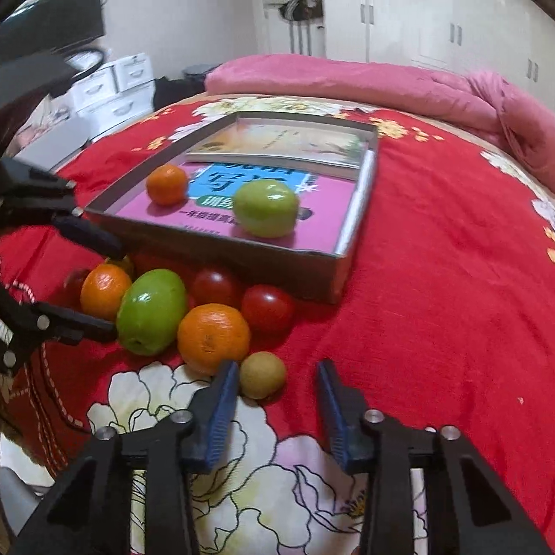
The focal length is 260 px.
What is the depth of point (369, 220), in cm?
19.1
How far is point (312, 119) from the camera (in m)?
0.320
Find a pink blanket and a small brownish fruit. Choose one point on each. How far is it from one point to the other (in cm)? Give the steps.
Pink blanket: at (389, 90), depth ≈ 47.5 cm
Small brownish fruit: at (261, 375), depth ≈ 11.4 cm
Offset across the image ≈ 64.8 cm
Depth offset = 47.5 - 11.4 = 36.1 cm
Straight-line distance = sqrt(offset across the image^2 + depth offset^2) = sqrt(64.8^2 + 36.1^2) = 74.2 cm
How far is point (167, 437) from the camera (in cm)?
6.5
